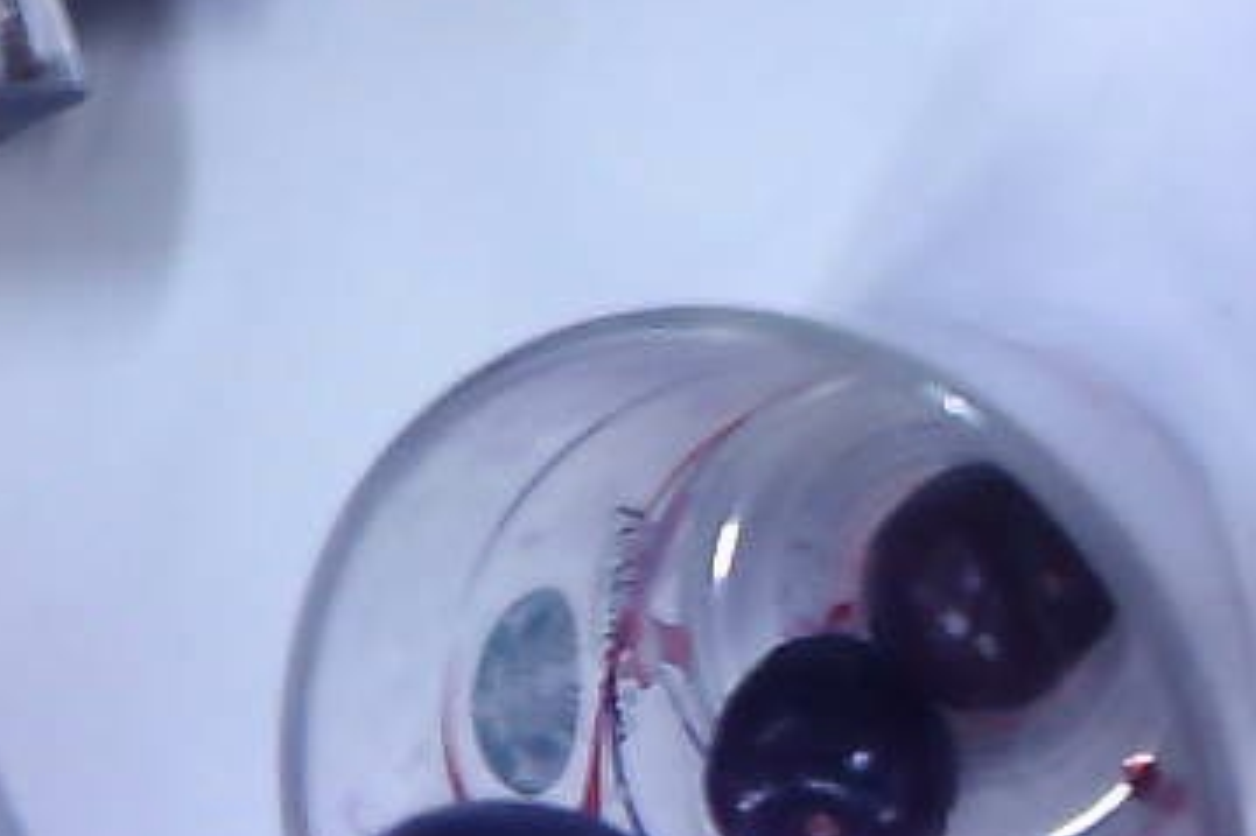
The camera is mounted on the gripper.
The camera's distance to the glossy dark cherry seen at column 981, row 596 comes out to 18 centimeters.
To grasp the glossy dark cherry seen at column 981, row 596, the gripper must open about 2 centimeters.
